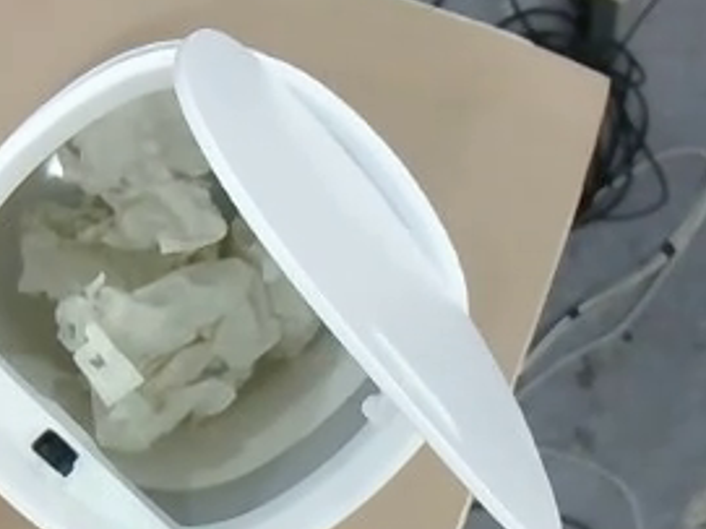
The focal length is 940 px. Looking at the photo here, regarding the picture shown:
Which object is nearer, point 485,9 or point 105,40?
point 105,40

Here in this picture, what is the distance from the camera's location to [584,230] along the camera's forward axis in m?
1.376

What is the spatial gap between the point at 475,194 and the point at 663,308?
3.752ft

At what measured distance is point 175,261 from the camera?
0.325m

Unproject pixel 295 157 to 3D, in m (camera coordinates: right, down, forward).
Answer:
(-0.009, -0.018, 0.157)

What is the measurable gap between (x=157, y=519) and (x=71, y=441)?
0.107ft

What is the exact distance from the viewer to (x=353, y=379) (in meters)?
0.305

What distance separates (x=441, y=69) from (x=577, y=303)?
3.557 feet

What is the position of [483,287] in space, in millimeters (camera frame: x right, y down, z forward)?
(54, 9, 394)

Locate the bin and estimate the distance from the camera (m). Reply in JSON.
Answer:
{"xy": [123, 384], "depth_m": 0.323}

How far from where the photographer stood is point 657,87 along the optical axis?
1.353 meters

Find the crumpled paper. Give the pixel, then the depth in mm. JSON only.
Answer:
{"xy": [160, 306], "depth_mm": 322}

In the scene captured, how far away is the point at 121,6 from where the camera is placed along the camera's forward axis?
1.106 ft

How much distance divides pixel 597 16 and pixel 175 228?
44.31 inches

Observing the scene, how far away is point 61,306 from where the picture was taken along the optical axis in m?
0.311

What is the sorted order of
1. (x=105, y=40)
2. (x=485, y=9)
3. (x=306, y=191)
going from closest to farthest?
(x=306, y=191) → (x=105, y=40) → (x=485, y=9)

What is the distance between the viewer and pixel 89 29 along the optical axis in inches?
13.22

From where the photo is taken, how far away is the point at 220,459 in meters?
0.316
